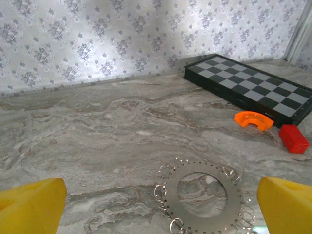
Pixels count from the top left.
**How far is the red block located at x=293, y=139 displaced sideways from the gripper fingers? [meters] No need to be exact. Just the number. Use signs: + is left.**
-0.28

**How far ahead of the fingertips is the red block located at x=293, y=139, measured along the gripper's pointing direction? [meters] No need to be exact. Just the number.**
0.27

